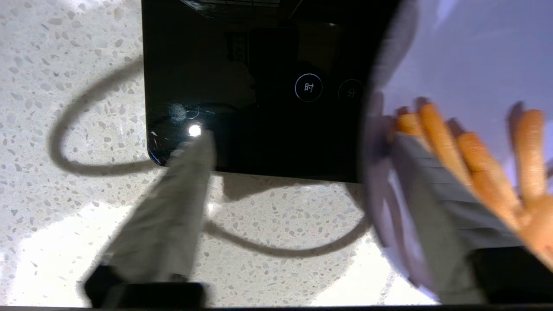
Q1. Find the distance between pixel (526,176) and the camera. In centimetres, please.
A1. 13.8 centimetres

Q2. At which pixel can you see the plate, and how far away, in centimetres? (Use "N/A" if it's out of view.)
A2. (465,56), 12.2 centimetres

